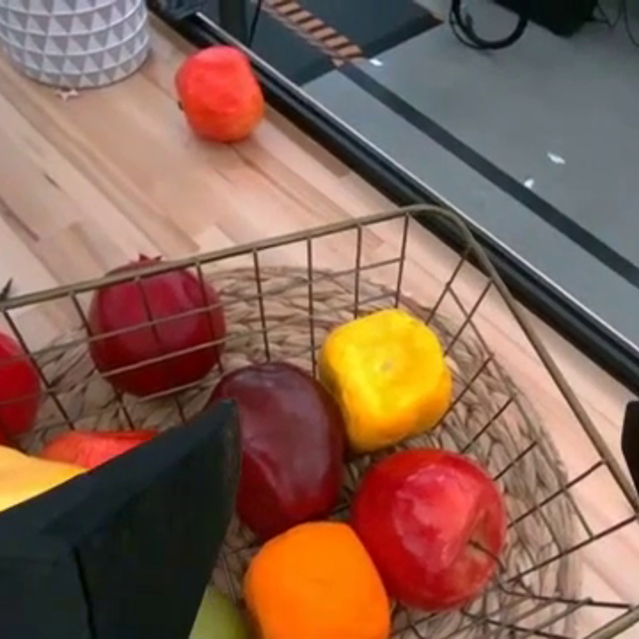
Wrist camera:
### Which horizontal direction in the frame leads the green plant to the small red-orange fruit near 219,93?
Right.

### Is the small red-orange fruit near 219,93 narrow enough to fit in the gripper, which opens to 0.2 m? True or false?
True.

